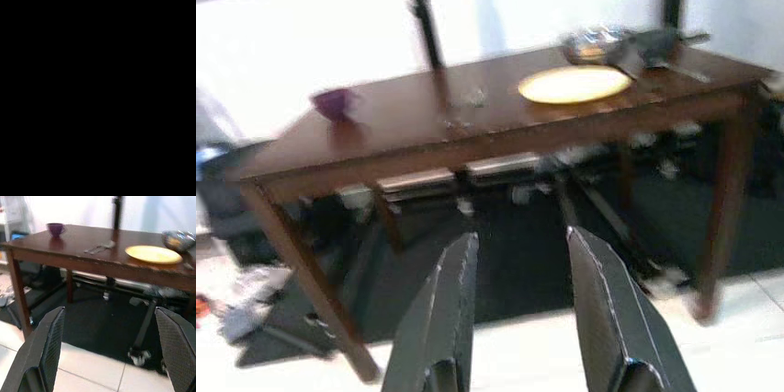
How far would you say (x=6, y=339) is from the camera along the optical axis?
110.9 cm

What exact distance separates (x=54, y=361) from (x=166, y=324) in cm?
6.0

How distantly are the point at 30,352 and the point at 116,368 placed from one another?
38.87 inches

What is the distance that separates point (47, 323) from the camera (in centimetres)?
8.7

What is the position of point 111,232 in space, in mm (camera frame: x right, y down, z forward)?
(75, -350, 1032)

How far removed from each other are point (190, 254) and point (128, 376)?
0.65 metres

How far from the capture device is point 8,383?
6.3 cm

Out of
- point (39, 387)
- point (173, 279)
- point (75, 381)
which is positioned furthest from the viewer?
point (75, 381)

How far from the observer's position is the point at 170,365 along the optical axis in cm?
9.0

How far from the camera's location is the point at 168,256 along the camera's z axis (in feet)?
2.20

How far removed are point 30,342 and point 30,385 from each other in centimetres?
1.9

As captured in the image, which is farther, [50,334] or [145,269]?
[145,269]

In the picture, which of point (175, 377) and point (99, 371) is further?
point (99, 371)

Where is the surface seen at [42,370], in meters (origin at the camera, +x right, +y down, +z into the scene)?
(-0.021, 0.028, 0.067)

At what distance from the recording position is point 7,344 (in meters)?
1.08

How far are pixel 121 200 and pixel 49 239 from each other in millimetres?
632

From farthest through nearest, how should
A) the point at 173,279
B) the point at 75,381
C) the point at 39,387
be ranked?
the point at 75,381 → the point at 173,279 → the point at 39,387

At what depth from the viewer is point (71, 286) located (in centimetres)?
143.2

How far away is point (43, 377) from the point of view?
68mm

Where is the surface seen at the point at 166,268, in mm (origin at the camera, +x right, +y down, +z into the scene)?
(224, -85, 600)

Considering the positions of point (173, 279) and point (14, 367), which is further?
point (173, 279)

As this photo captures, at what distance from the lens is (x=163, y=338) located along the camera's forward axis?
0.10 meters
